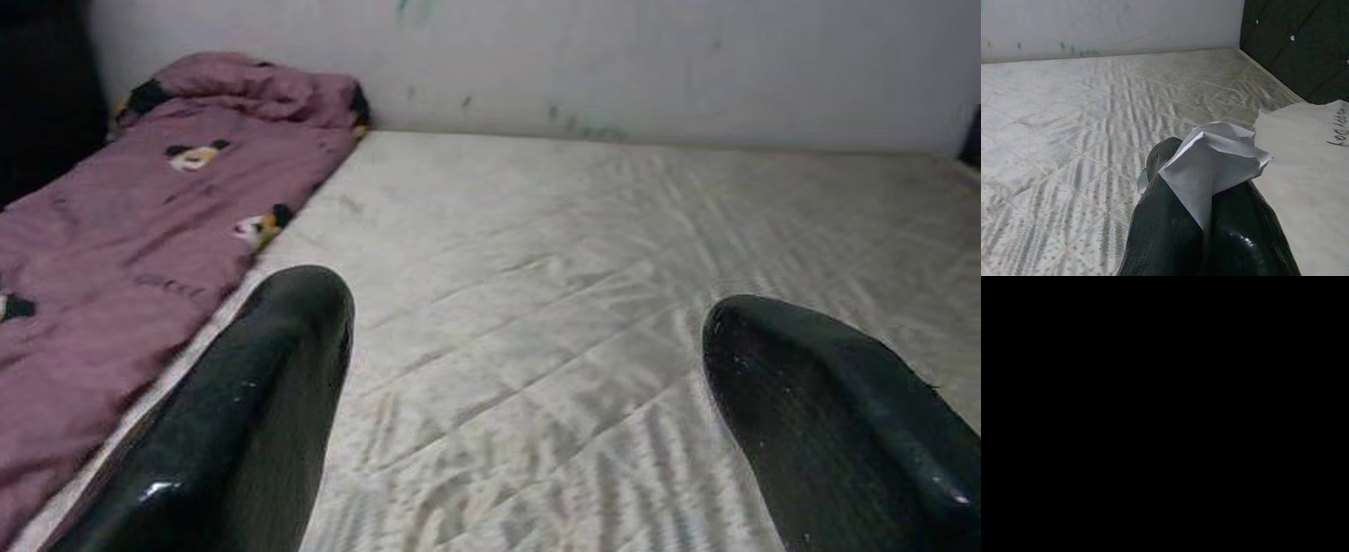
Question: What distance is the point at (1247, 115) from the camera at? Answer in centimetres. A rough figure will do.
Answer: 82cm

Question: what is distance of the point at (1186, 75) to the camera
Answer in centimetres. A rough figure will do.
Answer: 105cm

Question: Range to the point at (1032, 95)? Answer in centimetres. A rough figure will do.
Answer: 94cm

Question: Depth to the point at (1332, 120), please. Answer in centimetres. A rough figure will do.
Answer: 52cm

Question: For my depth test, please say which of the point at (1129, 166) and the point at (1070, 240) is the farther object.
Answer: the point at (1129, 166)

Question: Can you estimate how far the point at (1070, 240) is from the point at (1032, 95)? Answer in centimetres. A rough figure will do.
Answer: 63cm

